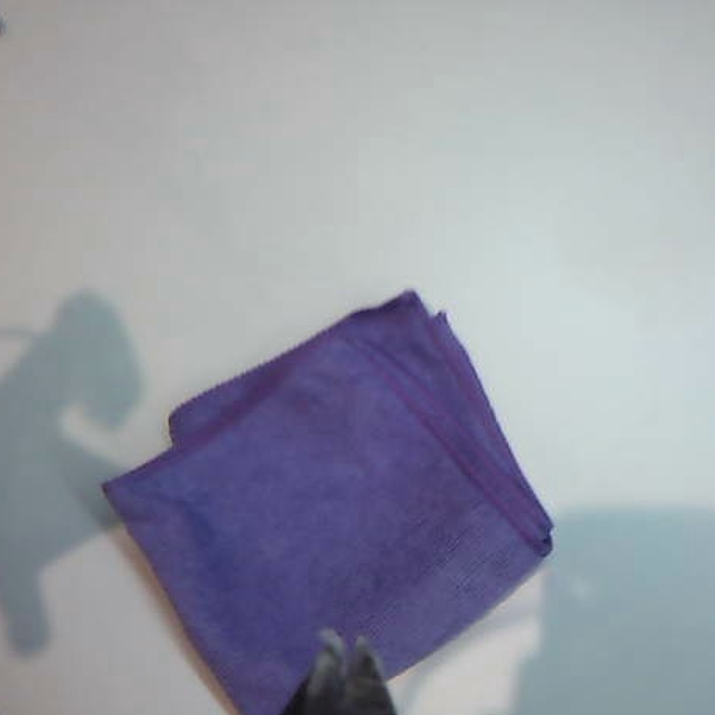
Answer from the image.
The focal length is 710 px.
- the cloth @ 340,488 left/right from fingers (centimetres; count left as positive): 3
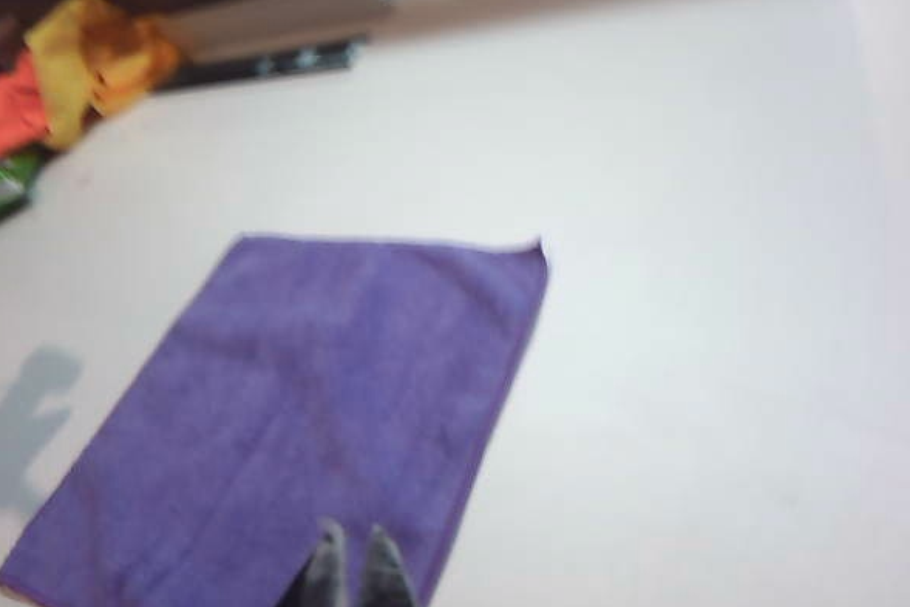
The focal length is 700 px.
- the cloth @ 331,380 left/right from fingers (centimetres; count left as positive): 5
